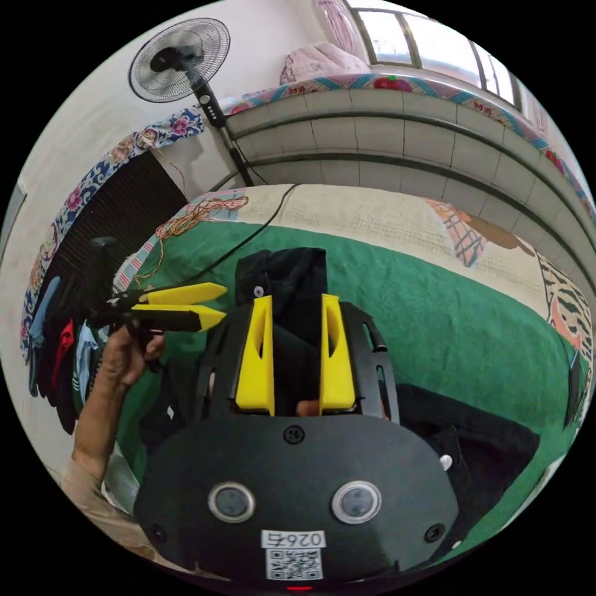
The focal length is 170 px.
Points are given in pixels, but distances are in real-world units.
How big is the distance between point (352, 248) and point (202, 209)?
0.722 m

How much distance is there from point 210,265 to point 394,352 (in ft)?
1.630

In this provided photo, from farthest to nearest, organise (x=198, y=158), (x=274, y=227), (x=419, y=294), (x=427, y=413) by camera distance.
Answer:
(x=198, y=158), (x=274, y=227), (x=419, y=294), (x=427, y=413)

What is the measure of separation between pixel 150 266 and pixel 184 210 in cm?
40.5

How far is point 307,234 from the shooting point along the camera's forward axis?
41.0 cm

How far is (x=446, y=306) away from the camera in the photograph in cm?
24.0

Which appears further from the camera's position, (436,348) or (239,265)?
(239,265)

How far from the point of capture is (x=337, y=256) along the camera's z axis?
35.1cm

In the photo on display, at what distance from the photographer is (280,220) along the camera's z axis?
47.3 centimetres

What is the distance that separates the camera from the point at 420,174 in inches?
27.08

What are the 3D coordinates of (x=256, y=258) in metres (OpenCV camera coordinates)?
(-0.088, -0.090, 0.352)

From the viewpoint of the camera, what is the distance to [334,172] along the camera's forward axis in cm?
98.2

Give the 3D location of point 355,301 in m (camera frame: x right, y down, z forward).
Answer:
(0.100, 0.000, 0.296)

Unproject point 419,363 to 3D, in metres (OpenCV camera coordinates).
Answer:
(0.187, 0.096, 0.220)

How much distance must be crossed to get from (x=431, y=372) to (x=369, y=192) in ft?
1.715

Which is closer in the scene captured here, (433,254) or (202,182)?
(433,254)

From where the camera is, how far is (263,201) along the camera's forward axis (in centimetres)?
56.9

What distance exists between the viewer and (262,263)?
341 millimetres

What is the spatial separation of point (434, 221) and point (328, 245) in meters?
0.306

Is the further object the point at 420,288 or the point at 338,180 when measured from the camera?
the point at 338,180

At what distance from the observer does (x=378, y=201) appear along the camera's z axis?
429 millimetres

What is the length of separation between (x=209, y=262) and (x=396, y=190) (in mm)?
1136

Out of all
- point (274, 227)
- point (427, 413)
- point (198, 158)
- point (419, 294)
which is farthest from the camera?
point (198, 158)
